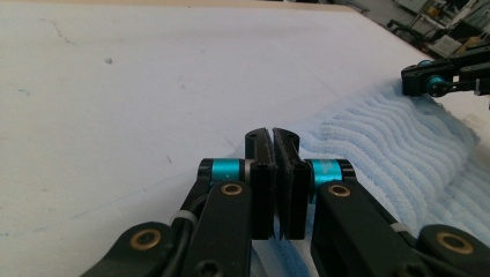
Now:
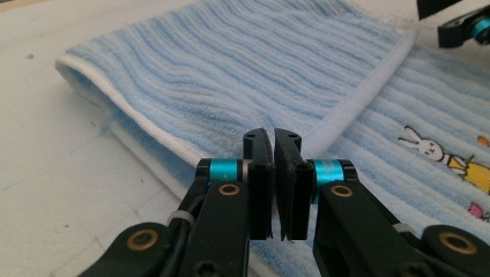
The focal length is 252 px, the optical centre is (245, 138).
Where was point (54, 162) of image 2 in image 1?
[127, 195]
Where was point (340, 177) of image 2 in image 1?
on the gripper
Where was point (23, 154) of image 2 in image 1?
[94, 176]
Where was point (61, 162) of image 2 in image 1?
[134, 197]
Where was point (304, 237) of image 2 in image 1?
on the gripper
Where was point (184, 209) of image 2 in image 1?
on the gripper
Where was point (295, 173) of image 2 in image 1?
on the gripper
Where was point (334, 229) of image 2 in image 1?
on the gripper
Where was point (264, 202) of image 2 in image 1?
on the gripper
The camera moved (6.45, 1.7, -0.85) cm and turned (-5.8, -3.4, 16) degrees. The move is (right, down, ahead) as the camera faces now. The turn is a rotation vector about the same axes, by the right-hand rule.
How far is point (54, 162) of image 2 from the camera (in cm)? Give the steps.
Same point in image 1: (127, 195)
Lens distortion: small
Without the rotation = (127, 195) rotated by (5.8, 3.4, -16) degrees = (163, 195)
Disparity in x = 163 - 54 = 109 px
Pixels from centre = 163 - 245 = -82 px
Depth = (focal length * move right - pixels from centre * move ahead) / disparity = (252 * 6.45 - (-82) * (-0.85)) / 109 = (1625.4 - 69.7) / 109 = 1555.7 / 109 = 14.3 cm
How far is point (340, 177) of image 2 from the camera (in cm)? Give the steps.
Same point in image 1: it moves with the camera, so can't triangulate
Depth ~ 8.0 cm
